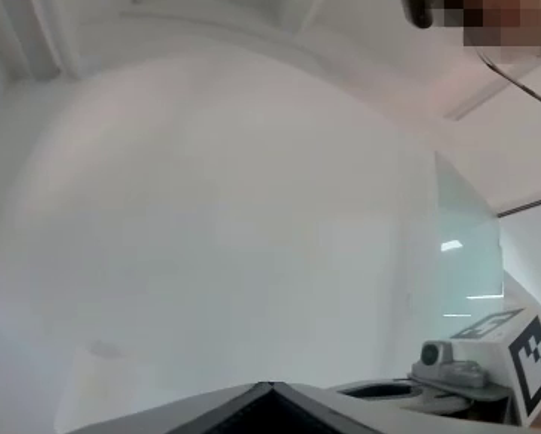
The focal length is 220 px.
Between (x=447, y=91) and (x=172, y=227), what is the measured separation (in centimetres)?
252.0

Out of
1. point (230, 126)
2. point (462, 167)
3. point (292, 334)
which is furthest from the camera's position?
point (462, 167)

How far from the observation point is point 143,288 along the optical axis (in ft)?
2.11

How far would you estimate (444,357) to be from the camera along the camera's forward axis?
12.3 centimetres

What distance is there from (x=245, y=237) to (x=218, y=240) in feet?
0.32

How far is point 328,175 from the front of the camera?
0.99m

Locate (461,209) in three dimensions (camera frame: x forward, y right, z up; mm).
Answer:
(1155, 1152, 102)

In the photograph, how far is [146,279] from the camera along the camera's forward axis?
2.158 feet

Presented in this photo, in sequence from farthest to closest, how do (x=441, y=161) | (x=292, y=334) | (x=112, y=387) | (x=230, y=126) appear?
(x=441, y=161), (x=230, y=126), (x=292, y=334), (x=112, y=387)

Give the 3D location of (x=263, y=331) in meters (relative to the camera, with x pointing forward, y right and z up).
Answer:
(0.691, -0.025, -0.387)

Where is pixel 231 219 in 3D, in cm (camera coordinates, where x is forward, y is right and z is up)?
(80.9, -13.9, -0.9)

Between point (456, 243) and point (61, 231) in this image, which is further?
point (456, 243)

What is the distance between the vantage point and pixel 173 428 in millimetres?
49

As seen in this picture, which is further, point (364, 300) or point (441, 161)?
point (441, 161)

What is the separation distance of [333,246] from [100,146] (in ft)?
3.30

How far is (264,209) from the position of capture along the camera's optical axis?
0.86m

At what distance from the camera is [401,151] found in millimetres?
1186

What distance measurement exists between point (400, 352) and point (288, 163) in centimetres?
96.4

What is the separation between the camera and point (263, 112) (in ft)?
3.37

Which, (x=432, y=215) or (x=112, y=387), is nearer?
(x=112, y=387)

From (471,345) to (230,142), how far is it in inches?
37.52

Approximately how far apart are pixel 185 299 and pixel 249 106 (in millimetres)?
864

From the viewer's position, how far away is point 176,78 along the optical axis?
3.246ft
